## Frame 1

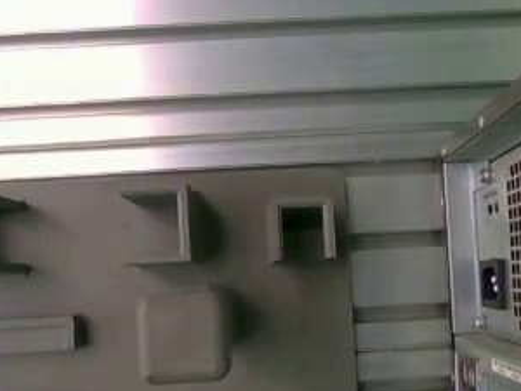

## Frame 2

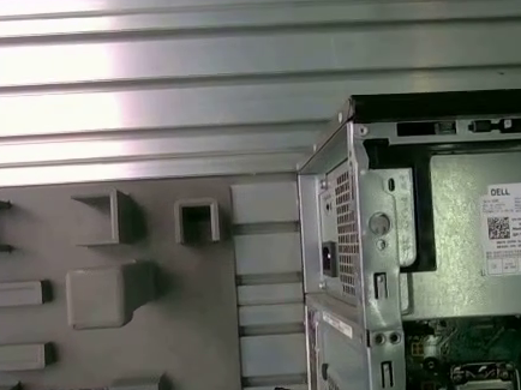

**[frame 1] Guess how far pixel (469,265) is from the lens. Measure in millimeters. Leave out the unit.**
352

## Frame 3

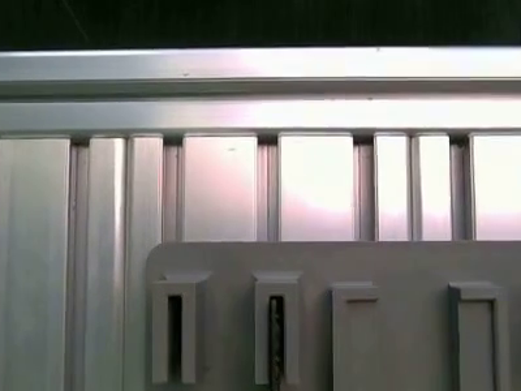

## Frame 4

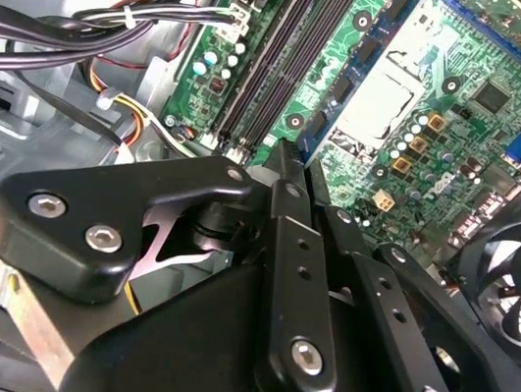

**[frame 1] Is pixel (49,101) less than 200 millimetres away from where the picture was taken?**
no

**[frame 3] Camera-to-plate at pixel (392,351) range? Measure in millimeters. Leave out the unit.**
200

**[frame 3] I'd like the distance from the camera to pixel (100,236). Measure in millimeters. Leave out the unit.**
212

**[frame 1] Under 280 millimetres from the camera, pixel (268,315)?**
no

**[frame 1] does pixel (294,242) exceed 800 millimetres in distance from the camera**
no

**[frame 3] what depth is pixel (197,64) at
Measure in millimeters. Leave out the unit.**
217

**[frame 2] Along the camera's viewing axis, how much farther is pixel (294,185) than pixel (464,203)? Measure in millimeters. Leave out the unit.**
154

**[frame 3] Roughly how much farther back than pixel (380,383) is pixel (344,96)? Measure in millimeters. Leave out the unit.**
29

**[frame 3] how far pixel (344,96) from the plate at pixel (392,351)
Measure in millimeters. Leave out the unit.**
107

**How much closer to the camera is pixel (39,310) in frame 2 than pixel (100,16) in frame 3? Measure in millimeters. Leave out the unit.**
701

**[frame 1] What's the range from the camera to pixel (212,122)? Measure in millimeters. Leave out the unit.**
381

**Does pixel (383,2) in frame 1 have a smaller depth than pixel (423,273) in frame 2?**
no

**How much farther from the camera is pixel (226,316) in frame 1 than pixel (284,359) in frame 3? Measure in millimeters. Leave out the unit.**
45

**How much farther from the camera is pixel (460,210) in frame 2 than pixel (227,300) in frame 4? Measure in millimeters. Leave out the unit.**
144

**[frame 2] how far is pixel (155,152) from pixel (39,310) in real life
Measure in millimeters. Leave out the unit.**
150

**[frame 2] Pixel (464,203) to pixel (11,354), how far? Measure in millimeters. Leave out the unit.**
319

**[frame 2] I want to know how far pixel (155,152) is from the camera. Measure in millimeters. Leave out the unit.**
374

